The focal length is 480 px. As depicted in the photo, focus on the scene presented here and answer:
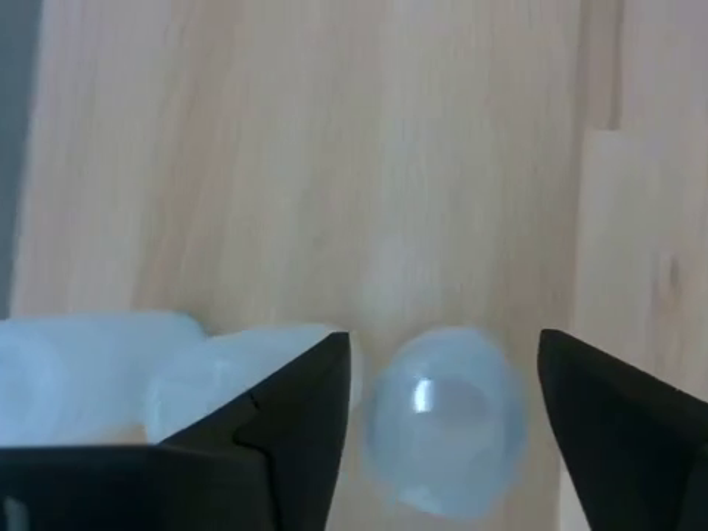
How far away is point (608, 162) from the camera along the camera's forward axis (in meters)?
0.27

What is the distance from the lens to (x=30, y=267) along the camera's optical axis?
18.0cm

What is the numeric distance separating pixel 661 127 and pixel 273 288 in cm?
24.3

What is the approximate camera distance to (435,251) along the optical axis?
144 mm

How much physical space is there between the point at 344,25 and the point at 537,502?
10.38 inches

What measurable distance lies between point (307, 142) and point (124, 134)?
6.7 centimetres

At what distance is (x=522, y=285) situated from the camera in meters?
0.27

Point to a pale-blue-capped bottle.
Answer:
(438, 421)

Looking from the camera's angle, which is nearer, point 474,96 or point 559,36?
point 474,96

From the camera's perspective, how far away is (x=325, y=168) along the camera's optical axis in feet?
0.51

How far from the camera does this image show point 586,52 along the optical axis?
27.3cm

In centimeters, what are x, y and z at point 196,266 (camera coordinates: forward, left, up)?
(16.3, 5.1, 0.0)

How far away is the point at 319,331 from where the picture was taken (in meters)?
0.14

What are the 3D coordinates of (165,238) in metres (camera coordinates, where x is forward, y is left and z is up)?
(0.167, 0.063, 0.009)

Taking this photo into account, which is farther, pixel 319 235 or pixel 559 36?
pixel 559 36

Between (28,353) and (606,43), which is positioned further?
(606,43)

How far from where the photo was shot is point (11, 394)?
10.9cm

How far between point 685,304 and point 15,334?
29.4 cm
